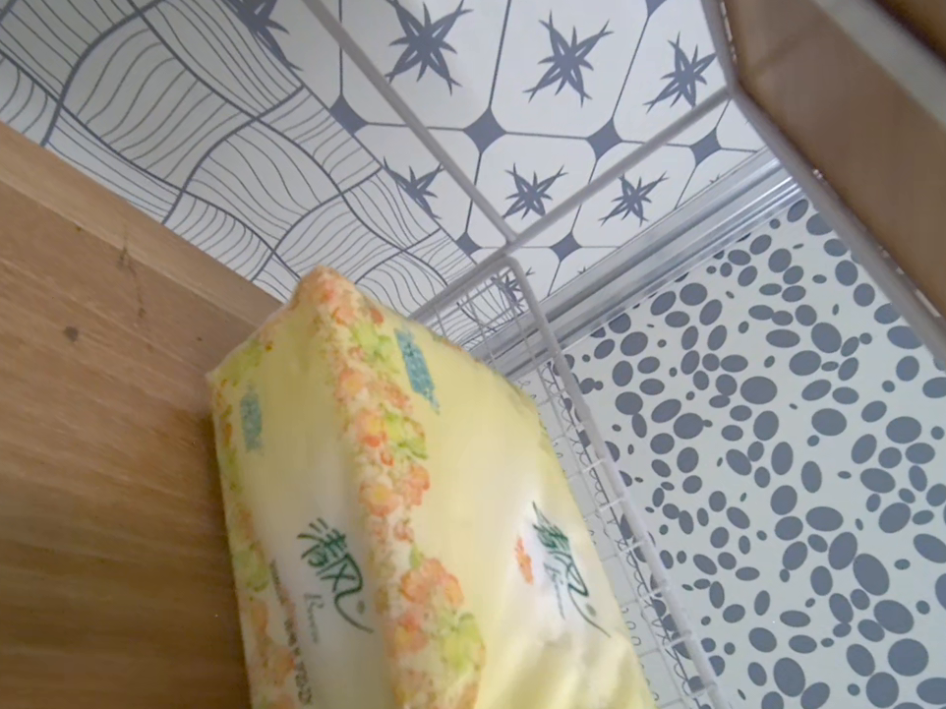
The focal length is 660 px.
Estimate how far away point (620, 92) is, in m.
0.401
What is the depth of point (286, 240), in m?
0.413
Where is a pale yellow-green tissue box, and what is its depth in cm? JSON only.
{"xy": [438, 650], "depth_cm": 10.3}
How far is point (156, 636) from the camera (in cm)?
12.2
